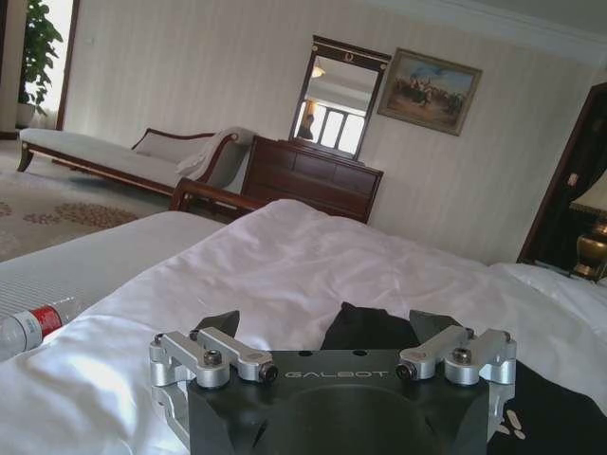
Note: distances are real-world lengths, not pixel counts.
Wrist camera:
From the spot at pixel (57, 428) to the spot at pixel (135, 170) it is 311 cm.
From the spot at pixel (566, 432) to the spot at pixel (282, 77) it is 352 cm.
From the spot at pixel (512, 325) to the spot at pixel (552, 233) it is 303 cm.
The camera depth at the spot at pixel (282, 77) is 352 cm.
